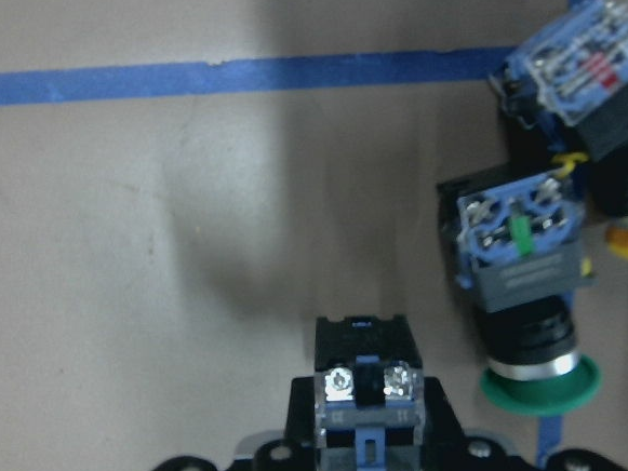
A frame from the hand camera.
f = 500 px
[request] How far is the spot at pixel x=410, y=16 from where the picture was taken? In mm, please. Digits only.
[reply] 158
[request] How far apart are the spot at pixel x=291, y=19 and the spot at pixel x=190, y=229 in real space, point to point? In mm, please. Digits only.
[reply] 77
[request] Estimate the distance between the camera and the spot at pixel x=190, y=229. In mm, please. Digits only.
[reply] 174
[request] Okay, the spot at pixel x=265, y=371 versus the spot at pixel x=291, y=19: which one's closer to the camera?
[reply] spot at pixel x=291, y=19
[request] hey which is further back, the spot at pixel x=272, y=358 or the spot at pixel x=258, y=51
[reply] spot at pixel x=272, y=358
